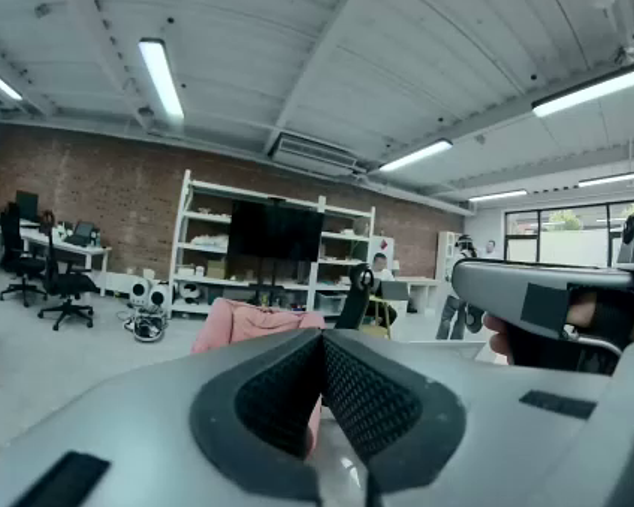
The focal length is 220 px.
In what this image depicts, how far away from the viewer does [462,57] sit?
1234mm

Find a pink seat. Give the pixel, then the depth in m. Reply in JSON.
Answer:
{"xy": [256, 322], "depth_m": 1.218}

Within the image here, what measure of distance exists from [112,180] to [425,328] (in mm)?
5774

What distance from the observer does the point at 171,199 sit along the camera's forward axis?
10.290ft

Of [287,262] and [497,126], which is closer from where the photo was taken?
[497,126]

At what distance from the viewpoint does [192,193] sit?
313.5 centimetres

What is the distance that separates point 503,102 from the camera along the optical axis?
161.0cm

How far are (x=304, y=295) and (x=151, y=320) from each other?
7.601ft

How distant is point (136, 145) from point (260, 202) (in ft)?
7.631

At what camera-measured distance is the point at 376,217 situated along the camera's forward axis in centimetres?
465.1

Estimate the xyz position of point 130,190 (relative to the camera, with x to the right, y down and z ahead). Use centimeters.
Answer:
(-292.7, -88.5, 285.3)

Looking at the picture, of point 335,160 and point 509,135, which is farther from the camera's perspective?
point 335,160

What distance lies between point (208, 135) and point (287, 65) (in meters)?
2.221

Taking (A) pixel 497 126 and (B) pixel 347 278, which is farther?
(B) pixel 347 278

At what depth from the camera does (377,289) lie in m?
2.720

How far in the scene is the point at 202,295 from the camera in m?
3.268

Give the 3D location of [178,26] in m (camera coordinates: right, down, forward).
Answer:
(-1.186, -1.843, 1.125)

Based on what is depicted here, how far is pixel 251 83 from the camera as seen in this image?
6.499 feet
